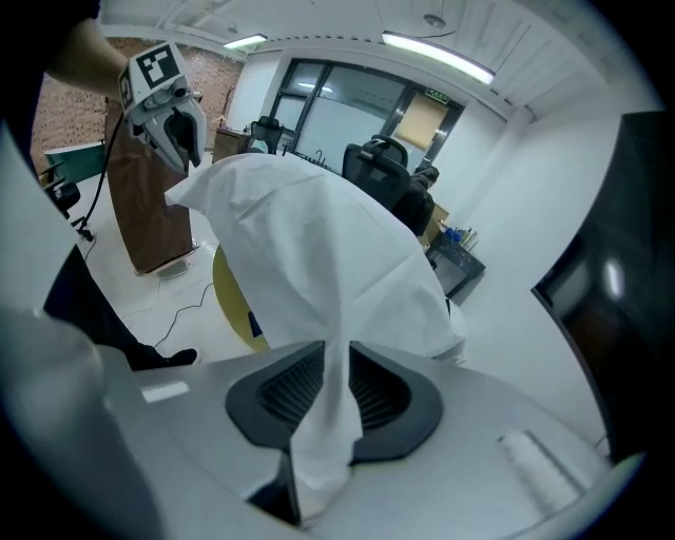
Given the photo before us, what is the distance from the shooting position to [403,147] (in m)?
0.678

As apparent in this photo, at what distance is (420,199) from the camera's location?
2.997 ft

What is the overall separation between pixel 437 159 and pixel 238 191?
2632mm

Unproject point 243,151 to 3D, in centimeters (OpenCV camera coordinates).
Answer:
(-144.4, -171.1, 189.3)

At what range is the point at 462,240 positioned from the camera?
60.55 inches

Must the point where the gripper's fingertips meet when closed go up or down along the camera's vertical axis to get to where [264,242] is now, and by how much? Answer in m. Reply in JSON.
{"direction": "up", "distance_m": 0.079}

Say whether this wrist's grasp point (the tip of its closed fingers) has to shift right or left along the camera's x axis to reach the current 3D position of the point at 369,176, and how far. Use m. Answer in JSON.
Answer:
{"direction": "right", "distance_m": 0.182}

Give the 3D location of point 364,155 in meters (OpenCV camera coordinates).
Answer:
(0.137, -0.579, 0.745)

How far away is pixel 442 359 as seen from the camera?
3.059 ft

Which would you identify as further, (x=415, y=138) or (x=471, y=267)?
(x=415, y=138)

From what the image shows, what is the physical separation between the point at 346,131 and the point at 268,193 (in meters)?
3.151

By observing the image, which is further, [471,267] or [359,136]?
[359,136]

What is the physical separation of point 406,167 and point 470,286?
1099 mm

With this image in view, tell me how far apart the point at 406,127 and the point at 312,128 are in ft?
5.770

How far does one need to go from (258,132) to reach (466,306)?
130.68 inches

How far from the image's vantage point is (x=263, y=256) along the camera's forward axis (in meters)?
0.167

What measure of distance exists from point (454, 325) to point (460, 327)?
0.075 metres

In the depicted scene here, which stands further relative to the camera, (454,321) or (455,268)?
(455,268)

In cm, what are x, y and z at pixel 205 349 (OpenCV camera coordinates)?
(-72.1, 46.1, 64.9)

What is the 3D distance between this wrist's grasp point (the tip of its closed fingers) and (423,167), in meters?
1.334

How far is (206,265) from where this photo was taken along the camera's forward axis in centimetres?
98.9

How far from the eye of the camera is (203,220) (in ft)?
4.268

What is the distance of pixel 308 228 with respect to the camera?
191 mm

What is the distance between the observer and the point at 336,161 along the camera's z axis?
2.668 m

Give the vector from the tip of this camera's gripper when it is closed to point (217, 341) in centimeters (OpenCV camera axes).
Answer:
(-67.1, 37.9, 60.9)

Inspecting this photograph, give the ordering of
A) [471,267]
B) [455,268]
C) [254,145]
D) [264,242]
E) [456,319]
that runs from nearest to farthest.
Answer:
[264,242] < [456,319] < [471,267] < [455,268] < [254,145]

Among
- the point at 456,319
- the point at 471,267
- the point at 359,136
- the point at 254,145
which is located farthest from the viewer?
the point at 359,136
